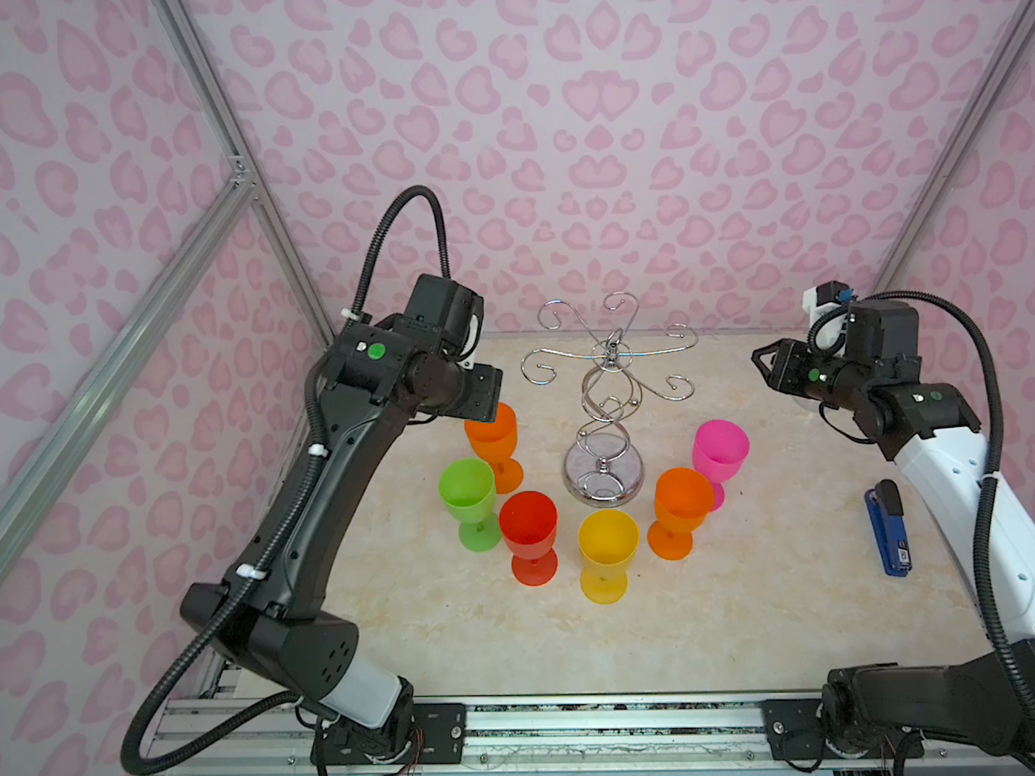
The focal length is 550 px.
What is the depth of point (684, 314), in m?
1.24
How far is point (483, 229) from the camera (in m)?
1.06
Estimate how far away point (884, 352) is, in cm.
56.4
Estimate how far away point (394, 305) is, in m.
1.21
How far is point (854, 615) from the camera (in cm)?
84.9
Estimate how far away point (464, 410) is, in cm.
64.5
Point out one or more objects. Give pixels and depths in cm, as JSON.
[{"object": "yellow plastic wine glass", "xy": [609, 539], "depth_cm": 81.4}, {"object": "magenta plastic wine glass", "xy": [720, 448], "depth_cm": 89.7}, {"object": "red plastic wine glass", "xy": [532, 522], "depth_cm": 79.5}, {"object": "blue stapler", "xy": [885, 502], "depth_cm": 92.0}]
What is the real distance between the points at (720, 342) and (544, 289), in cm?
40.4
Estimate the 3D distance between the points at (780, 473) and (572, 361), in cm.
49.9
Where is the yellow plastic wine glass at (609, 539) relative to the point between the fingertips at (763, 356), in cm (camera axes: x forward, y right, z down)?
2.9, -21.6, 26.6
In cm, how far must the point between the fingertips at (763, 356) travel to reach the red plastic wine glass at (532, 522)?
40.3
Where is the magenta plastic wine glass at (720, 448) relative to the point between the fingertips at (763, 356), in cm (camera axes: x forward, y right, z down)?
11.3, -3.0, 14.4
